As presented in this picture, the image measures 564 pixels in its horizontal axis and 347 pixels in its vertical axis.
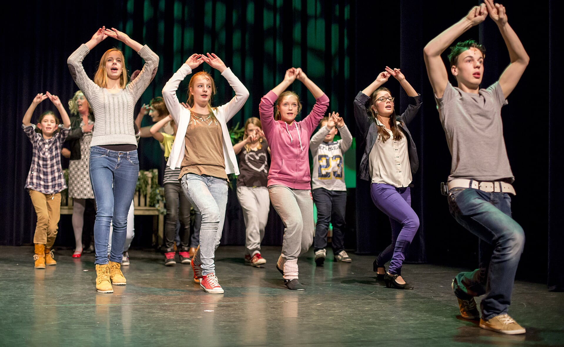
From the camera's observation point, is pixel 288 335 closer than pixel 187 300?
Yes

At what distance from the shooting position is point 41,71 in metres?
7.55

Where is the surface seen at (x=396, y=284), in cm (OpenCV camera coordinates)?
(86, 83, 391)

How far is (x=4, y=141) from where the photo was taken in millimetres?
7430

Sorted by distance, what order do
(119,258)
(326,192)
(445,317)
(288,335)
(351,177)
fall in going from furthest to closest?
(351,177) > (326,192) > (119,258) > (445,317) > (288,335)

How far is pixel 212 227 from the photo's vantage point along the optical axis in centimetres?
370

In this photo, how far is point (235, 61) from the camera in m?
7.95

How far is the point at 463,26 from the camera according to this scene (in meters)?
2.66

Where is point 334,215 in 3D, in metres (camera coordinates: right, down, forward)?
(0.60, 0.47, 5.92)

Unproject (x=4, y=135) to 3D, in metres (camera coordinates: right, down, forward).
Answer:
(-3.96, -0.54, 7.42)

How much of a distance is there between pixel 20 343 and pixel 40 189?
3.14 m

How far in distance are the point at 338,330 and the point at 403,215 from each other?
4.92ft

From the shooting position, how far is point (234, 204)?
25.4 feet

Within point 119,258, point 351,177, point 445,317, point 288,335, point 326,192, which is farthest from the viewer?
point 351,177

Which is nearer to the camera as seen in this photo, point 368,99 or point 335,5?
point 368,99

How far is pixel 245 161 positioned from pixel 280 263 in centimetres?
173

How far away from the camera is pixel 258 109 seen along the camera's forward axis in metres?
8.04

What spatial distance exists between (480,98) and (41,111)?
6640mm

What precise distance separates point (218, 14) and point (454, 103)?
587 centimetres

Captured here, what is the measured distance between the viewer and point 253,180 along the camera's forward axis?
5645mm

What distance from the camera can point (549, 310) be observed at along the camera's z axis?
3.15m

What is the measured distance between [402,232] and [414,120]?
7.72 feet
